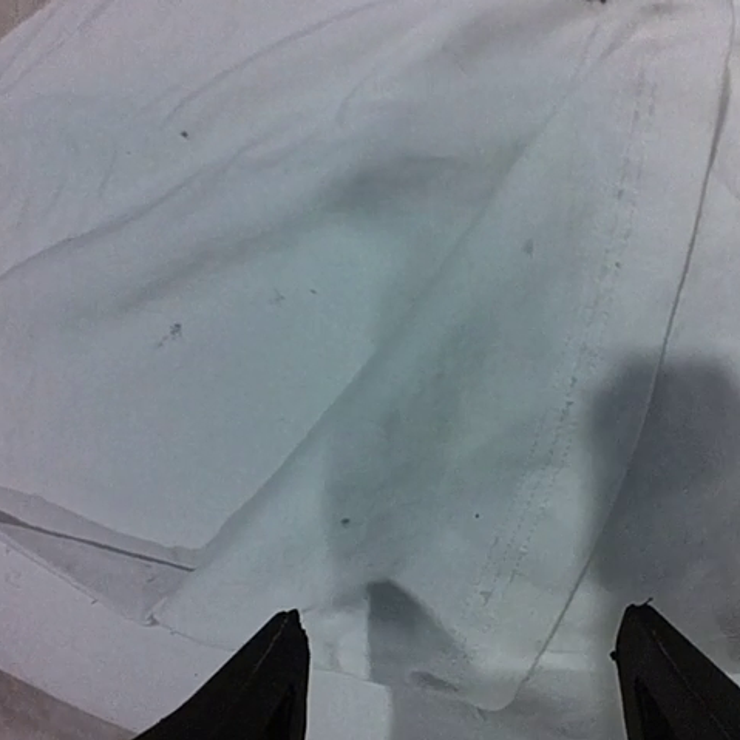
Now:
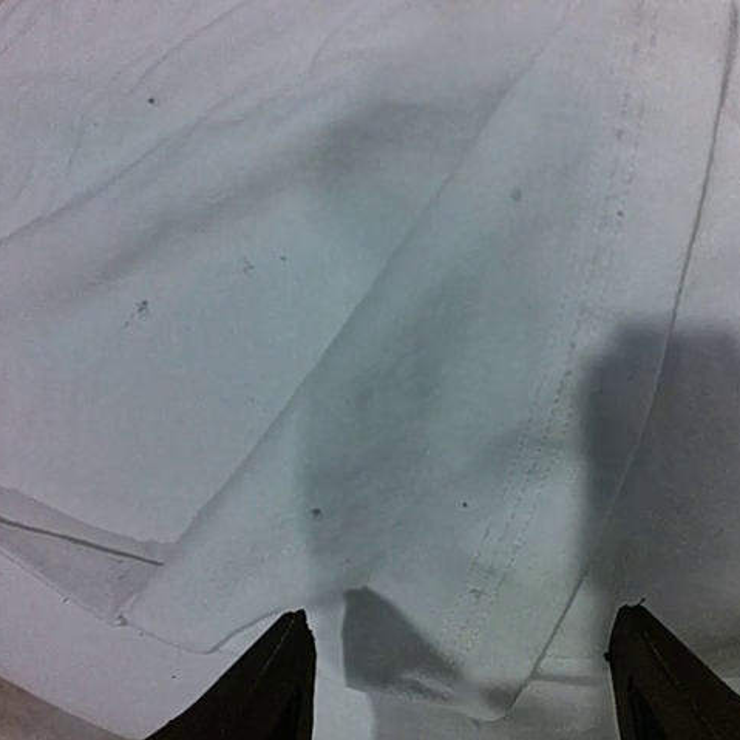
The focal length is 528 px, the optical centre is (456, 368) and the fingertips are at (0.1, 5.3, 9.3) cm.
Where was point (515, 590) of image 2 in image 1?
[520, 592]
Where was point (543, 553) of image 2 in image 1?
[545, 559]
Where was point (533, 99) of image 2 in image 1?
[545, 161]
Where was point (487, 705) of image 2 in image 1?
[492, 696]
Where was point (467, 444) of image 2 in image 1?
[481, 463]
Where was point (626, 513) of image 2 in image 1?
[620, 522]
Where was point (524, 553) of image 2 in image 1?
[529, 559]
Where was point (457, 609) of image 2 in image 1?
[468, 609]
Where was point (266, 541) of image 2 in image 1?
[297, 547]
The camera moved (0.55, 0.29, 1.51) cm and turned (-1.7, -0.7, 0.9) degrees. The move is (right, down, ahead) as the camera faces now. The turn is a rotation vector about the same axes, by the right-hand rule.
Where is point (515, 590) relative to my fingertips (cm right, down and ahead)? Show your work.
In image 1: (520, 592)
Lens distortion: too large to triangulate
Depth by eye ≈ 10.3 cm
Right of the camera ≈ 1.2 cm
Down from the camera ≈ 4.6 cm
Offset = (right, down, depth) − fingertips = (1.2, 4.6, 10.3) − (0.1, 5.3, 9.3) = (1.1, -0.7, 1.0) cm
Between the fingers? maybe
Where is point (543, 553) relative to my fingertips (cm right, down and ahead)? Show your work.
In image 1: (545, 559)
Lens distortion: too large to triangulate
Depth by eye ≈ 10.2 cm
Right of the camera ≈ 1.8 cm
Down from the camera ≈ 3.8 cm
Offset = (right, down, depth) − fingertips = (1.8, 3.8, 10.2) − (0.1, 5.3, 9.3) = (1.7, -1.5, 0.9) cm
Between the fingers? maybe
